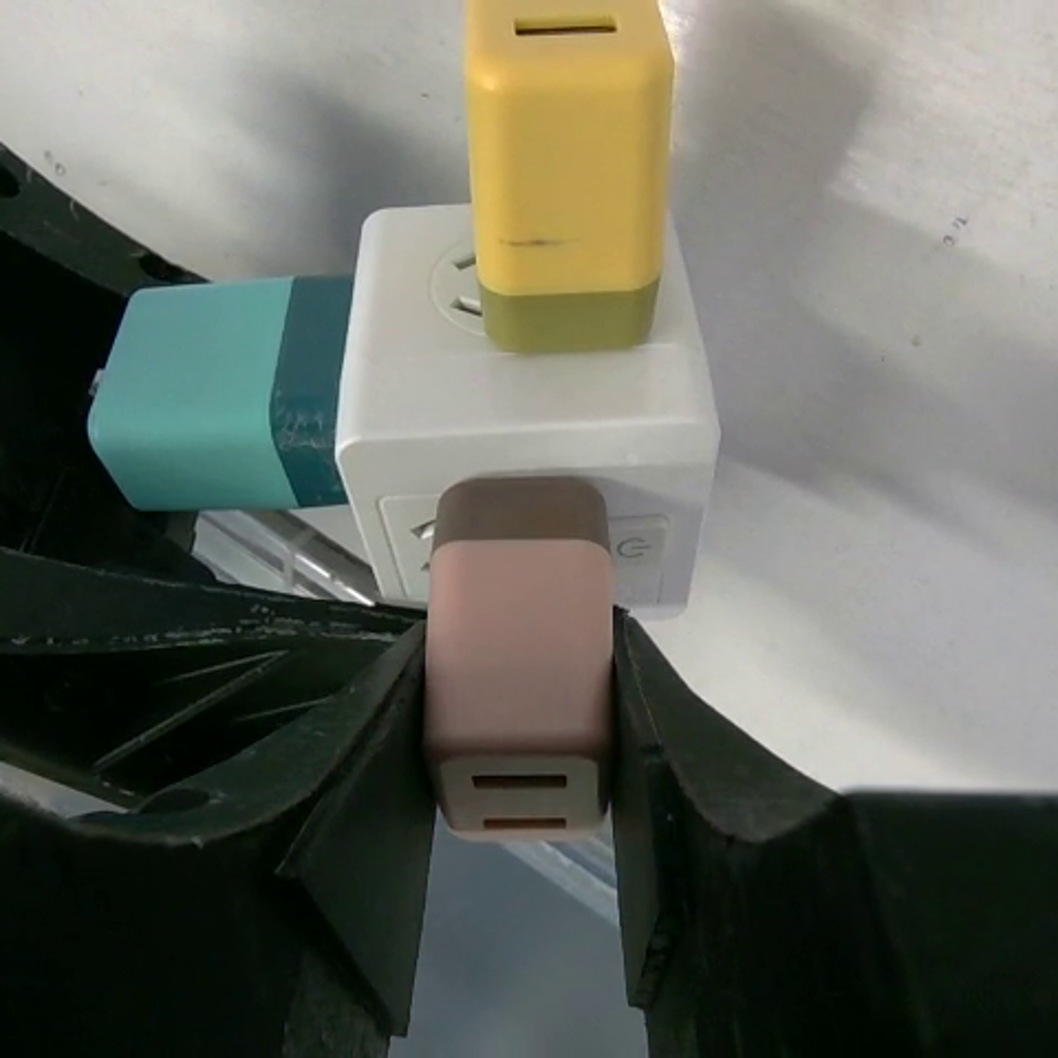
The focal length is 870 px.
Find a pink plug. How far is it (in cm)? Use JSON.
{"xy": [523, 664], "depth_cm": 11.6}
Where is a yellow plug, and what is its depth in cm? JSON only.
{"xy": [565, 157], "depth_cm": 10.3}
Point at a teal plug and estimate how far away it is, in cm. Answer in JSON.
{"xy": [195, 411], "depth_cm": 13.9}
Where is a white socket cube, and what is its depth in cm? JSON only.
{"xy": [538, 384], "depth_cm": 13.0}
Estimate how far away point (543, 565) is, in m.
0.12
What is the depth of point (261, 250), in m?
0.24
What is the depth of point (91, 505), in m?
0.19
